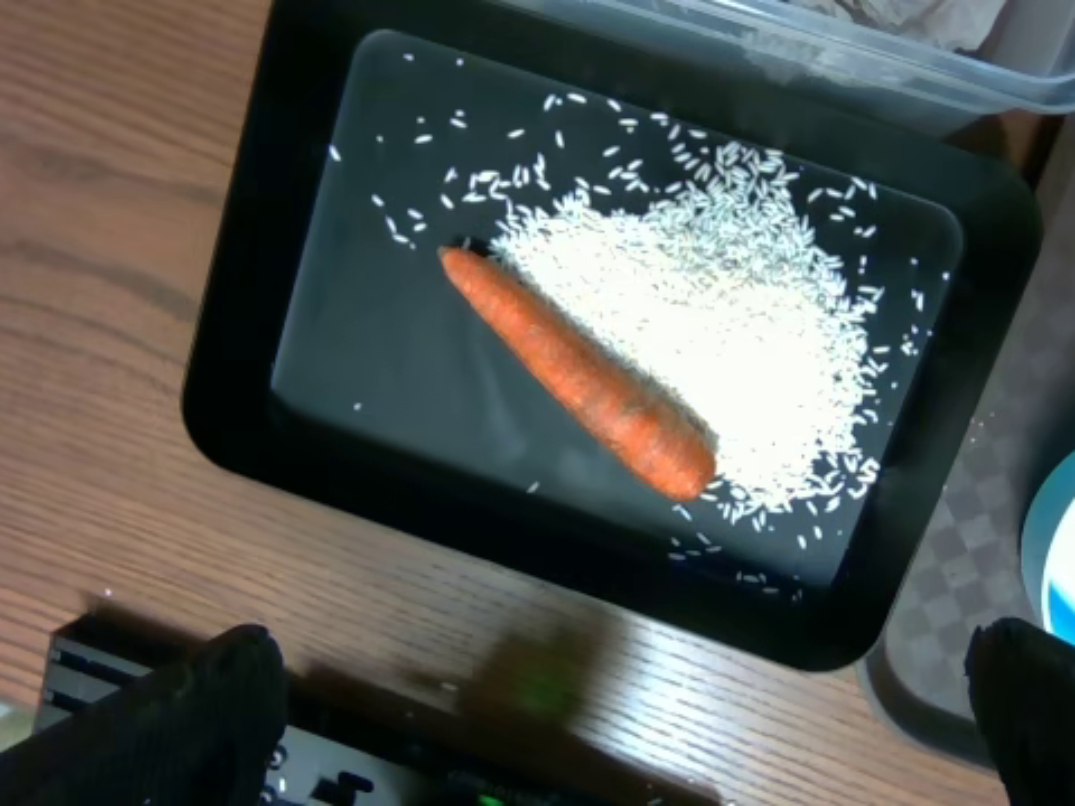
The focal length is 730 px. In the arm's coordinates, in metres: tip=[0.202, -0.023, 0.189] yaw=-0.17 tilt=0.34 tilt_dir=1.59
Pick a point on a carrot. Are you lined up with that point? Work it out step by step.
Carrot: pixel (612, 404)
Going straight down, the gripper lands at: (650, 442)
Gap right in the picture ≈ -0.014 m
Gap up in the picture ≈ 0.013 m
Picture right, in the arm's axes = (cos(yaw), sin(yaw)) = (cos(-0.17), sin(-0.17)) = (0.986, -0.169)
Picture up, in the arm's axes = (-sin(yaw), cos(yaw)) = (0.169, 0.986)
Move = gap right * picture right + gap up * picture up = -0.014 * (0.986, -0.169) + 0.013 * (0.169, 0.986) = (-0.012, 0.015) m
Goal = tip + move = (0.202, -0.023) + (-0.012, 0.015) = (0.190, -0.008) m
Length of the move = sqrt((-0.012)^2 + 0.015^2) = 0.019 m
Lined up (within 0.02 m)? 0.019 < 0.02, so yes
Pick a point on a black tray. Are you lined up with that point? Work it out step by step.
Black tray: pixel (330, 336)
Going straight down, the gripper lands at: (650, 442)
Gap right in the picture ≈ -0.133 m
Gap up in the picture ≈ 0.036 m
Picture right, in the arm's axes = (cos(yaw), sin(yaw)) = (cos(-0.17), sin(-0.17)) = (0.986, -0.169)
Picture up, in the arm's axes = (-sin(yaw), cos(yaw)) = (0.169, 0.986)
Move = gap right * picture right + gap up * picture up = -0.133 * (0.986, -0.169) + 0.036 * (0.169, 0.986) = (-0.125, 0.058) m
Goal = tip + move = (0.202, -0.023) + (-0.125, 0.058) = (0.077, 0.035) m
Length of the move = sqrt((-0.125)^2 + 0.058^2) = 0.138 m
Lined up (within 0.02 m)? 0.138 >= 0.02, so no
